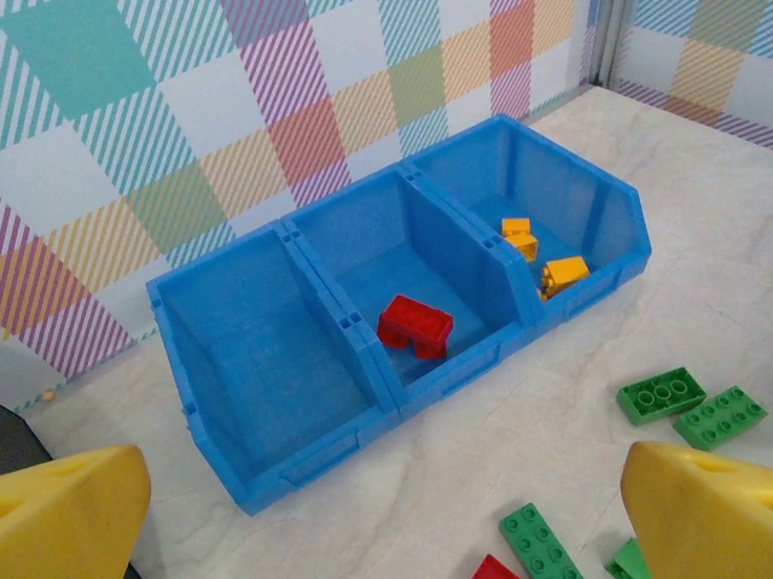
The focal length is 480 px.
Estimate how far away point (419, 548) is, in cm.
38.7
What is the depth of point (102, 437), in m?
0.50
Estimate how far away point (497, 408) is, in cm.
45.5
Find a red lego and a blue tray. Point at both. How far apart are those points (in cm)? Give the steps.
Red lego: at (406, 322), depth ≈ 47.1 cm
Blue tray: at (288, 380), depth ≈ 50.8 cm
Offset in the image plane ≈ 14.0 cm
Depth offset = 50.8 - 47.1 = 3.7 cm
Distance = sqrt(offset in the image plane^2 + depth offset^2) = sqrt(14.0^2 + 3.7^2) = 14.5 cm
